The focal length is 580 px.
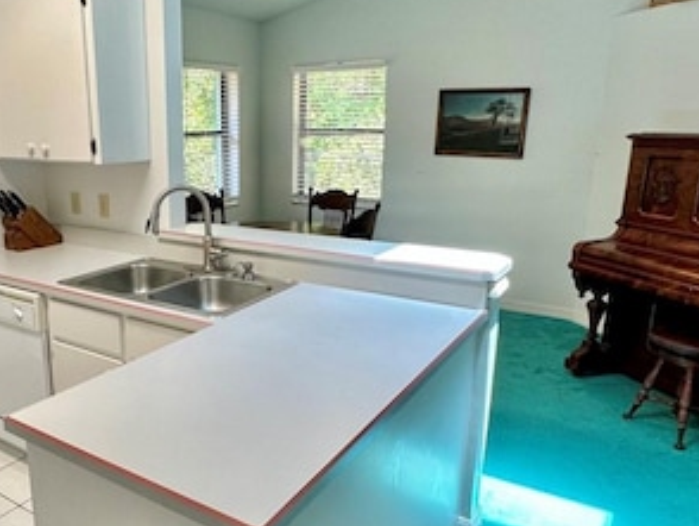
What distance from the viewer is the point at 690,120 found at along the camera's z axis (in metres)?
3.86

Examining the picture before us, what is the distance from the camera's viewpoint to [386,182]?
5.47 metres

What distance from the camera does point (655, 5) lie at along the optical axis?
157 inches

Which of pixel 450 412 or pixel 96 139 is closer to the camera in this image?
pixel 450 412

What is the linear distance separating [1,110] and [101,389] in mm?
1950

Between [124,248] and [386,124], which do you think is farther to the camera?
[386,124]

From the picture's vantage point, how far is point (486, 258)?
88.9 inches

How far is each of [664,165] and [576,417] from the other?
4.48 ft

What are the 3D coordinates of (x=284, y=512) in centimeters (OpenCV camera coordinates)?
(-12, 40, 94)

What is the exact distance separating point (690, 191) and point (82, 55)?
2.95 metres

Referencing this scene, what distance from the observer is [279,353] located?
5.19ft

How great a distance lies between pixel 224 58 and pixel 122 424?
4.82 metres

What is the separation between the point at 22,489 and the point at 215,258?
132 cm

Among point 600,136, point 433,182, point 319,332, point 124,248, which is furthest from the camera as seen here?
point 433,182

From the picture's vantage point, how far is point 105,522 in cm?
108

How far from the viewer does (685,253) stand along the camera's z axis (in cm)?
325

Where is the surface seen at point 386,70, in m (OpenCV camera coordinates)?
(0.24, -1.66, 5.24)

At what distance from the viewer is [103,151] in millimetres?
2352

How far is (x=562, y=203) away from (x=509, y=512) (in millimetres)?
2823

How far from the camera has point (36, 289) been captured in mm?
2220

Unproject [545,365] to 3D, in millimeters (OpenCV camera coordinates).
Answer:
(1144, 643, 4002)

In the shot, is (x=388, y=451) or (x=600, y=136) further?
(x=600, y=136)

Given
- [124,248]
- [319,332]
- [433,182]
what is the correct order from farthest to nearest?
[433,182]
[124,248]
[319,332]
